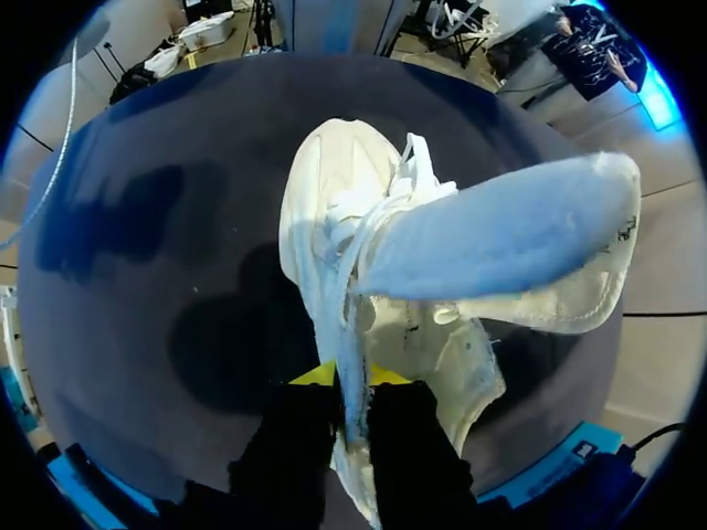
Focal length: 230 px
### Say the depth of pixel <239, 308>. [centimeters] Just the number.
16.9

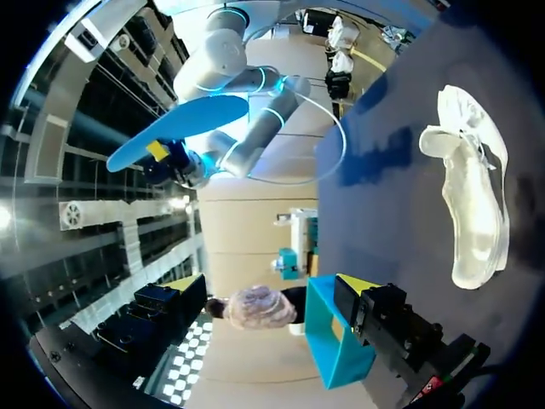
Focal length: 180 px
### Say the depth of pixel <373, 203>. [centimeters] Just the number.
46.8

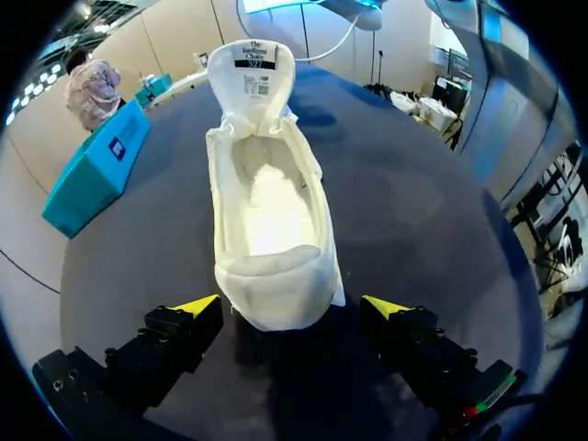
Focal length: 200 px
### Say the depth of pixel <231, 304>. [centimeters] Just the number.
17.3

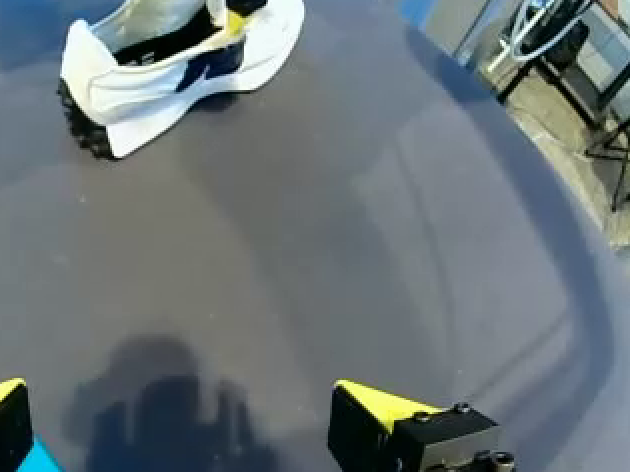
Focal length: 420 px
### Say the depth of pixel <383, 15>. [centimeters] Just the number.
53.4

